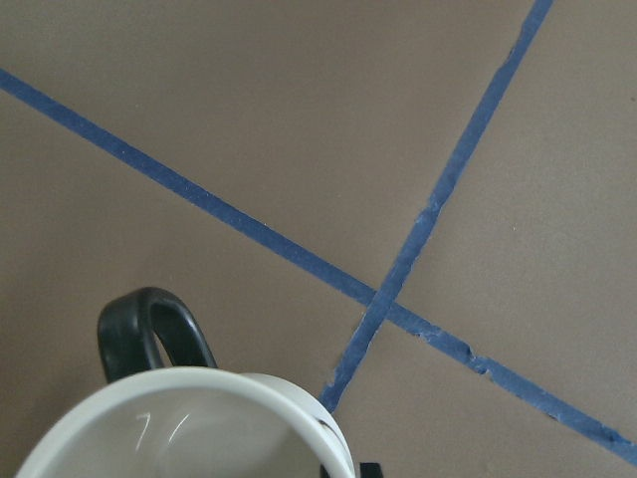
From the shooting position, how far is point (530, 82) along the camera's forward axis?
0.27 meters

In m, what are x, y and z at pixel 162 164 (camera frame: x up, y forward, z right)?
(0.041, 0.252, -0.085)

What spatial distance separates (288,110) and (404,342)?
14.2 cm

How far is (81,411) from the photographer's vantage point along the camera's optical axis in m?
0.12

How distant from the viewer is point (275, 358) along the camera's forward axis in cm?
22.8

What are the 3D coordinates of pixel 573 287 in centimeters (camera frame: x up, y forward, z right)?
(-2.4, 24.1, 13.4)

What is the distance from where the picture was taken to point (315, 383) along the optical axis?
0.23 meters

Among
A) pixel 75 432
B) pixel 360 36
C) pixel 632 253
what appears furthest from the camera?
pixel 360 36

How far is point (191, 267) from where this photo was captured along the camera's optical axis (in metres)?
0.24

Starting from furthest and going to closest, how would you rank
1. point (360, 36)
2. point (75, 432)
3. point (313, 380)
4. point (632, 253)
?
point (360, 36)
point (632, 253)
point (313, 380)
point (75, 432)

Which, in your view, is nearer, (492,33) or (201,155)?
(201,155)

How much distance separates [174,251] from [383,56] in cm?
16.5

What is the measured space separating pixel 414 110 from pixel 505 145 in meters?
0.06

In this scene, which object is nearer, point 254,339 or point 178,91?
point 254,339

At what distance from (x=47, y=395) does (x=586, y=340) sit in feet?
0.88

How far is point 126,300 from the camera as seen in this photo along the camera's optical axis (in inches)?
5.47

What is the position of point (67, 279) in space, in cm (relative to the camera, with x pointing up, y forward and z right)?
(-1.9, 23.5, -12.8)

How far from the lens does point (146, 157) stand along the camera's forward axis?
0.25 meters

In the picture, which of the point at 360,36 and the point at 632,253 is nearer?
the point at 632,253

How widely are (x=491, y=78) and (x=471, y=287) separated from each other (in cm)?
12.6

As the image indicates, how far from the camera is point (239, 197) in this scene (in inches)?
9.78

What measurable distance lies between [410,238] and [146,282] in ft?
0.46

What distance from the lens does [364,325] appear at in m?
0.23
